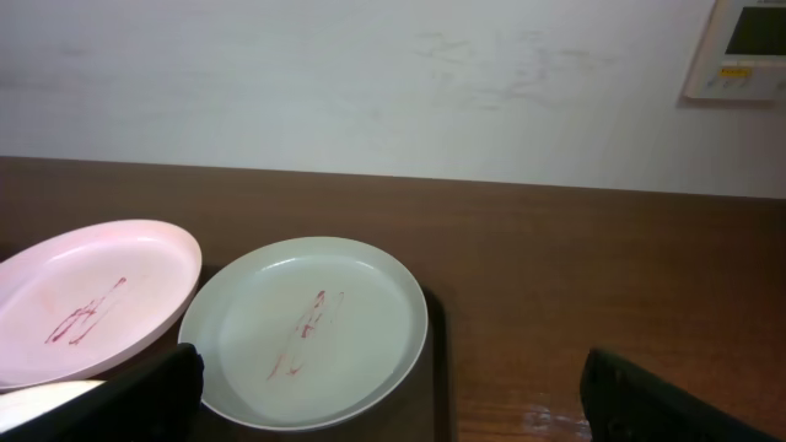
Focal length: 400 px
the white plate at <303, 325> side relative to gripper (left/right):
Left.
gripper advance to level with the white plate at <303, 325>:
19 cm.
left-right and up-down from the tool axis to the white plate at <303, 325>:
7 cm to the left and 14 cm down.
